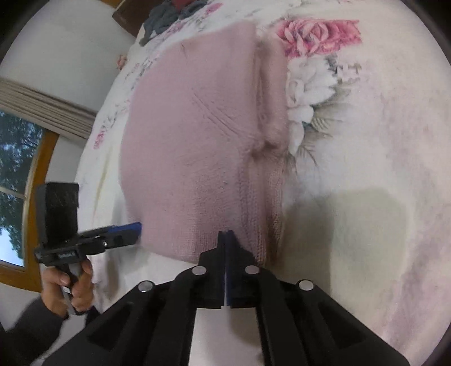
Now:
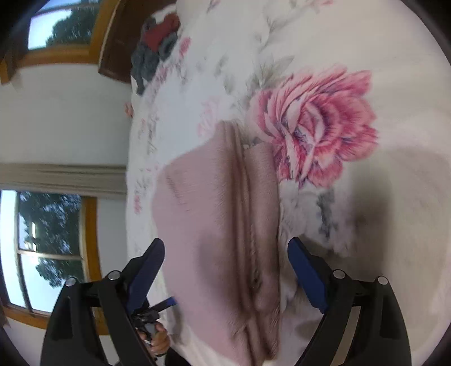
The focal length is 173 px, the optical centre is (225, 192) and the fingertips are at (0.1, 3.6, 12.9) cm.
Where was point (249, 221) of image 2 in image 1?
[260, 77]
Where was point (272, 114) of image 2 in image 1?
[292, 28]
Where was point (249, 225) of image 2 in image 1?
[260, 80]
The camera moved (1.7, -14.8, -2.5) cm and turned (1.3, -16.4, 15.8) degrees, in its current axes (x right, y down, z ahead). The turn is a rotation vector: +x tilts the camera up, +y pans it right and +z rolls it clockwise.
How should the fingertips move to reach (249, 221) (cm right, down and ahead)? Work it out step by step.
Match in image 1: (260, 77)
Lens distortion: too large to triangulate
Depth ≈ 14.8 cm
Right of the camera = (x − centre x) × depth ÷ focal length = (249 − 225) × 14.8 ÷ 173 = 2.1 cm
Down from the camera = (y − centre y) × depth ÷ focal length = (221 − 192) × 14.8 ÷ 173 = 2.5 cm
Offset = (right, down, depth) − fingertips = (2.1, 2.5, 14.8) − (0.1, 3.6, 12.9) = (2.0, -1.1, 1.9) cm
Between the fingers? no
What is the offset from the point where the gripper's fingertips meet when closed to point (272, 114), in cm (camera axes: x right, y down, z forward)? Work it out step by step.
Match in image 1: (292, 28)
Lens distortion: too large to triangulate
Depth ≈ 13.7 cm
Right of the camera ≈ 4.1 cm
Down from the camera ≈ -6.8 cm
Offset = (right, down, depth) − fingertips = (4.1, -6.8, 13.7) − (0.1, 3.6, 12.9) = (4.0, -10.4, 0.8) cm
Between the fingers? no
